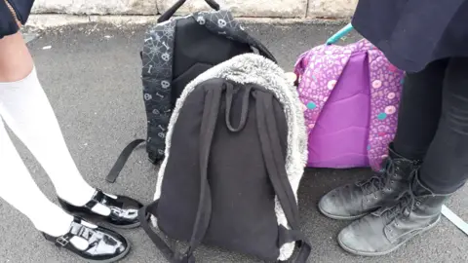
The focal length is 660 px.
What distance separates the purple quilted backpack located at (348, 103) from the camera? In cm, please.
165.5
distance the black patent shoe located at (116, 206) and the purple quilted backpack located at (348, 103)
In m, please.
0.644
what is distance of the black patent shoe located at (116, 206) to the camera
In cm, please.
169.9
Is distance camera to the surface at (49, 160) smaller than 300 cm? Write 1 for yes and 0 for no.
1
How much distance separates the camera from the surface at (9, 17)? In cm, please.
119.5
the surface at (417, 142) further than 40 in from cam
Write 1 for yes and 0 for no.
1
